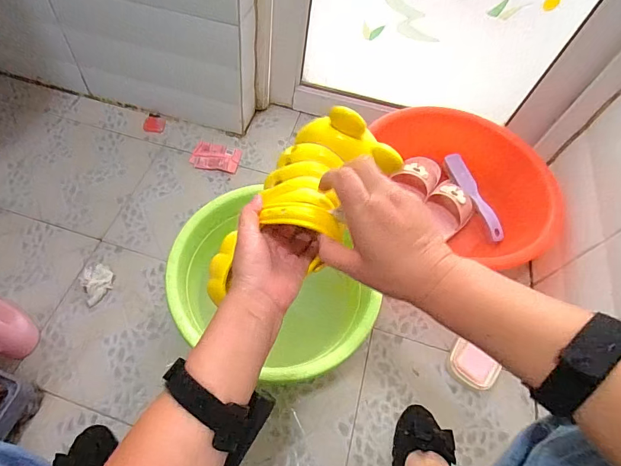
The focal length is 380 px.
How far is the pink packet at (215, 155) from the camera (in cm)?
96.3
